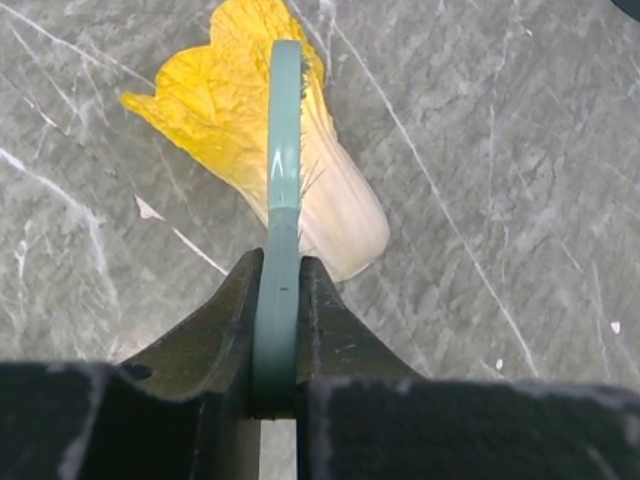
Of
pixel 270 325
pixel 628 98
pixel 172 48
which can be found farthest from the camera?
pixel 628 98

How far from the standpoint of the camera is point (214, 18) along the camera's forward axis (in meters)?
0.346

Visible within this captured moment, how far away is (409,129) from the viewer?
0.478 metres

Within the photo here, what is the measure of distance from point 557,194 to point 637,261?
0.287 feet

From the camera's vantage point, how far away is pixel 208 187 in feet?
1.459

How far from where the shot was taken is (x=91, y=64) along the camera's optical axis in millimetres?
445

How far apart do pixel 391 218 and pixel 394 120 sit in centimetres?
8.3

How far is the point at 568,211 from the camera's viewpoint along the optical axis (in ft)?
1.606

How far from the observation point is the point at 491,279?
469 millimetres

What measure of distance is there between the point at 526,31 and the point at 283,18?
24.9 cm

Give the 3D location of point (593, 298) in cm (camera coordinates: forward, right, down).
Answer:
(48.0, 22.4, 4.7)

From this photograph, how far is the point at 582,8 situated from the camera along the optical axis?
0.525 meters

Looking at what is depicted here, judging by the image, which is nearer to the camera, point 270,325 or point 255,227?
point 270,325

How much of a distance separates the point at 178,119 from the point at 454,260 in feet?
0.786

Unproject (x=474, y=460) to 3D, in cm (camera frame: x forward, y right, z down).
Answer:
(3.3, 0.9, 1.2)

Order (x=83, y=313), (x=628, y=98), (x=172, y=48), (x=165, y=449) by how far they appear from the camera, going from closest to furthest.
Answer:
(x=165, y=449) → (x=83, y=313) → (x=172, y=48) → (x=628, y=98)

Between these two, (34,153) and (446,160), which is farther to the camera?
(446,160)

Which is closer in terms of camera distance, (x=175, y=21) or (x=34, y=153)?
(x=34, y=153)

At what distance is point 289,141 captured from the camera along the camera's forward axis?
0.174m

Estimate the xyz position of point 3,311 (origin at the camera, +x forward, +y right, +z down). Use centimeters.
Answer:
(40.9, -22.4, 5.1)

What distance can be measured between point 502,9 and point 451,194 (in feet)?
0.603

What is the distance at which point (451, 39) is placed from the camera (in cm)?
49.8

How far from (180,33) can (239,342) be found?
1.401 feet
